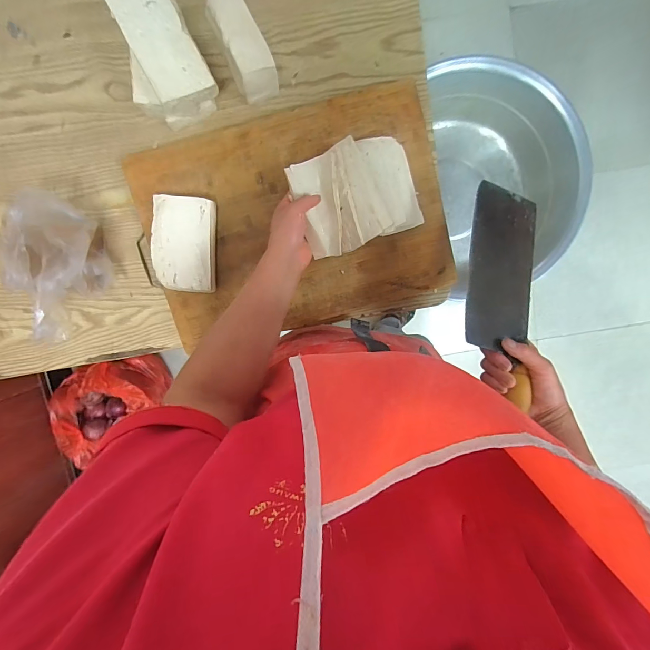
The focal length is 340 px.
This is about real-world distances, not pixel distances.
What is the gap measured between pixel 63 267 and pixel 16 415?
91.2 cm

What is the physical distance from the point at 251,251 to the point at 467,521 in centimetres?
47.2

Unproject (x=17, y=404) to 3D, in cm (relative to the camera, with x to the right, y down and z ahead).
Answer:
(-93.5, 24.1, 104.7)

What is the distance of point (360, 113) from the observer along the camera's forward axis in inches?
20.97

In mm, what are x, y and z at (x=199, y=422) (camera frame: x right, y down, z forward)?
(-99, 77, 273)

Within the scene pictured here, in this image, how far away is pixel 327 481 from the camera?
17.0cm

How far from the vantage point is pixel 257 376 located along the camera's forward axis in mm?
364

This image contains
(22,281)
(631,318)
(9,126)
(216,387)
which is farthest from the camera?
(631,318)

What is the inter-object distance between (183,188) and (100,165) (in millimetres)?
148

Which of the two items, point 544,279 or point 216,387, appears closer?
point 216,387

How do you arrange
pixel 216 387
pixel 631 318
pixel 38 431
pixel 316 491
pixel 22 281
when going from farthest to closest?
pixel 631 318, pixel 38 431, pixel 22 281, pixel 216 387, pixel 316 491

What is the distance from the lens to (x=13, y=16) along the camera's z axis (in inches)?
20.54

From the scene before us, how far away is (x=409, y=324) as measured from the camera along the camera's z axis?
1272 mm

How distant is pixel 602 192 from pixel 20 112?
1751 millimetres

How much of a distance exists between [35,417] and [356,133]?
1.26m

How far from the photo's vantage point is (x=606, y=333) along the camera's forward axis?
1345mm

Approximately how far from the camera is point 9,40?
1.723 ft

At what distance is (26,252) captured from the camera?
0.41m

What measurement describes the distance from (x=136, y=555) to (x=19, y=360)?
0.60 metres

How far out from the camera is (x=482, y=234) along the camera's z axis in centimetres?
45.1

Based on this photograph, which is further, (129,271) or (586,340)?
(586,340)

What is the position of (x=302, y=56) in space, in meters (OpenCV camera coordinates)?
(-0.035, -0.423, 0.542)

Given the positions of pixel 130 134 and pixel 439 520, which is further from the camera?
pixel 130 134
